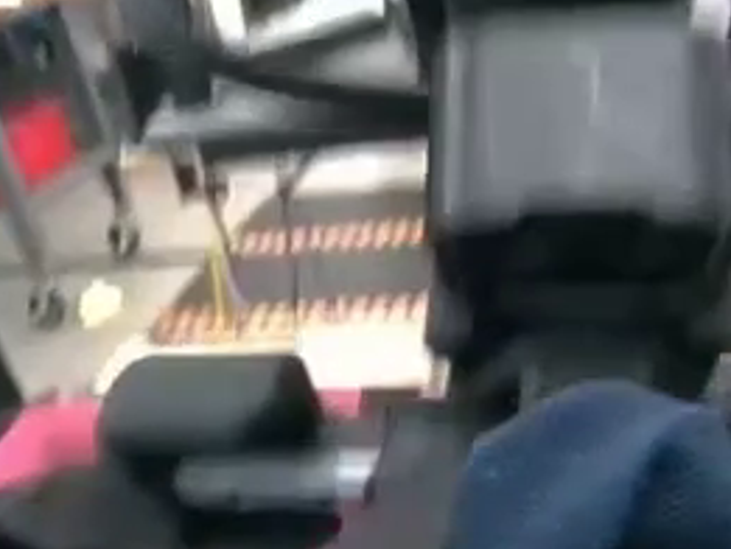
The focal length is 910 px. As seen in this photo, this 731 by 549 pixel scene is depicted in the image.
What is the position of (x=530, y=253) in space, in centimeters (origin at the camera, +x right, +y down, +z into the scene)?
(3.0, -0.4, 16.2)

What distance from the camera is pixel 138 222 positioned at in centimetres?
375.3

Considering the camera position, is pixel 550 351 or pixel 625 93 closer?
pixel 625 93

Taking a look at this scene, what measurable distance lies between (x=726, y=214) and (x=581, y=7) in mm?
62

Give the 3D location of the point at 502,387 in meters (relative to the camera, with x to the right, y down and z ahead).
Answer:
(0.027, 0.022, 0.174)

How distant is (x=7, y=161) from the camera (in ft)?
9.81

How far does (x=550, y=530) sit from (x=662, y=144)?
0.09 m

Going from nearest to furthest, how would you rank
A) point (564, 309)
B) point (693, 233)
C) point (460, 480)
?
point (460, 480)
point (693, 233)
point (564, 309)

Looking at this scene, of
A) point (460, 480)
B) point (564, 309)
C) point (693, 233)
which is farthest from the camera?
point (564, 309)

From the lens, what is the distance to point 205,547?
19.6 cm

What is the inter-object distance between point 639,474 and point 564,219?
3.14 inches

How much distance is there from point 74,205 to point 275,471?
368.5 centimetres

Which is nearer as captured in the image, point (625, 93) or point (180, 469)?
point (625, 93)

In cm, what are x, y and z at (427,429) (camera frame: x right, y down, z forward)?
(1.2, 3.0, 17.1)

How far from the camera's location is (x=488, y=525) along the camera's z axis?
0.261 ft

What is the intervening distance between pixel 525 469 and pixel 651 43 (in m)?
0.10

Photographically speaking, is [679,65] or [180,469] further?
[180,469]

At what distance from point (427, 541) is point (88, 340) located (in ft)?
9.92

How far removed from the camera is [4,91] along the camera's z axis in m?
3.18

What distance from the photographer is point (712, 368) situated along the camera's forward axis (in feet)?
0.57

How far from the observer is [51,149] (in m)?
3.32

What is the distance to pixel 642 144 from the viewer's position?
0.15 metres

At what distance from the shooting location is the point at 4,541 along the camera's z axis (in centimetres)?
53.2
